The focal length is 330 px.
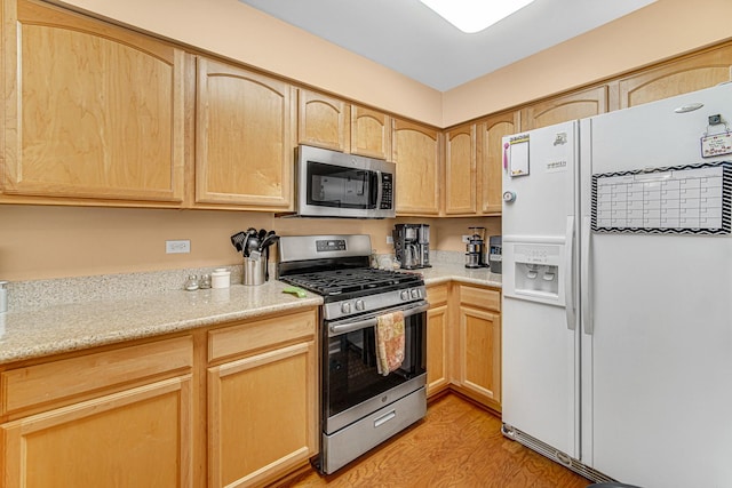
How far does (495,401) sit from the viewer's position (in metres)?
2.22

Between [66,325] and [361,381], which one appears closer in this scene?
[66,325]

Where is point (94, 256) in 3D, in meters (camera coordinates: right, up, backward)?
(-1.36, -0.06, -1.63)

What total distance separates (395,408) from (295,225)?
1.38 m

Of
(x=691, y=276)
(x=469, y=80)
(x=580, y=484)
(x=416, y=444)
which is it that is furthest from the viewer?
(x=469, y=80)

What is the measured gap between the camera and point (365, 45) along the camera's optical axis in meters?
2.24

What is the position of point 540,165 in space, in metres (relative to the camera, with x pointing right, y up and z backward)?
(0.96, 0.43, -1.78)

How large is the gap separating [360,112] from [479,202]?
117cm

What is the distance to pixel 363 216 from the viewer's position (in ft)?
7.62

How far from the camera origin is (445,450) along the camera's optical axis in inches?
75.7

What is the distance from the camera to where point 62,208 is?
1.56 m

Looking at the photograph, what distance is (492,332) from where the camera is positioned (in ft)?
7.23

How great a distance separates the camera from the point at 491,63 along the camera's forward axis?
247cm

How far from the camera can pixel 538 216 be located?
180 cm

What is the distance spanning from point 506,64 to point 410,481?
9.35ft

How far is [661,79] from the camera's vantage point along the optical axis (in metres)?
1.80

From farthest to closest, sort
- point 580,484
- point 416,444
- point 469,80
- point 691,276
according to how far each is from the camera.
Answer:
point 469,80
point 416,444
point 580,484
point 691,276

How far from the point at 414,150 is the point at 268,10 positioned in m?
1.42

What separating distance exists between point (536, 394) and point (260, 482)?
151 centimetres

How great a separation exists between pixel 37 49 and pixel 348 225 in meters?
1.90

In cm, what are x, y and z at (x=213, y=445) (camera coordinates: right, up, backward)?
(-65, -86, -139)

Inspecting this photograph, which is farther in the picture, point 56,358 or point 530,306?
point 530,306

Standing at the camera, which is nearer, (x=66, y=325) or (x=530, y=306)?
(x=66, y=325)
